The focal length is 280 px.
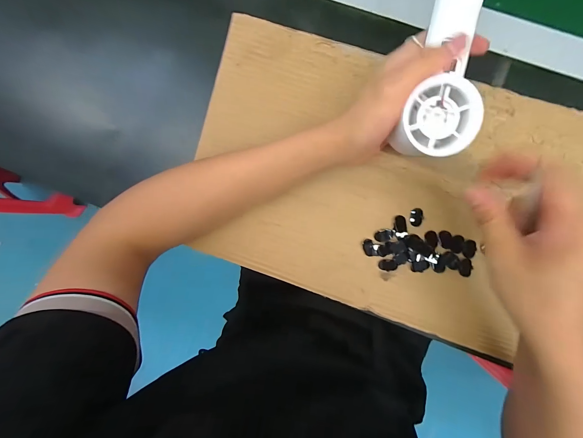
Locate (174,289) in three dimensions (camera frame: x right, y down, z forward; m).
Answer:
(-0.155, 0.093, 0.364)

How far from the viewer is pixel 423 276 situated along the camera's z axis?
0.997ft

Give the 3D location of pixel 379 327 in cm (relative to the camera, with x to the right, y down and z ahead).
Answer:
(13.9, 17.1, 43.3)

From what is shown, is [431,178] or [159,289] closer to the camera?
[431,178]

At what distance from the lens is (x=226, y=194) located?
11.67 inches

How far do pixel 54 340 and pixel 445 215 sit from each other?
35.6 cm

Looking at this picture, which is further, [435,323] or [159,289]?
[159,289]

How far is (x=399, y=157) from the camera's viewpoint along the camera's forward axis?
29.2 centimetres

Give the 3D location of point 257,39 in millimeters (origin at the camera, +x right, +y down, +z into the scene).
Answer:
(-37, -195, 300)

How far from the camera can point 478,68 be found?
285 mm

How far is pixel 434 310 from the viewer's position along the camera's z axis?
1.008 feet

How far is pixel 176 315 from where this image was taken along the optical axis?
14.59 inches

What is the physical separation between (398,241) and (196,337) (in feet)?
1.017

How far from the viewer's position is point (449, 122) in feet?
0.714

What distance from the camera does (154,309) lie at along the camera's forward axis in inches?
13.34

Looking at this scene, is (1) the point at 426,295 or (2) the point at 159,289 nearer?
(1) the point at 426,295

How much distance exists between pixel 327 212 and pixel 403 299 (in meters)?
0.130

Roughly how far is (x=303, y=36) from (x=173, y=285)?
0.336 m

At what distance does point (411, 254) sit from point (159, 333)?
0.321 metres

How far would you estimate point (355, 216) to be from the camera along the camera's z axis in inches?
12.08

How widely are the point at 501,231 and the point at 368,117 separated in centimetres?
13.1
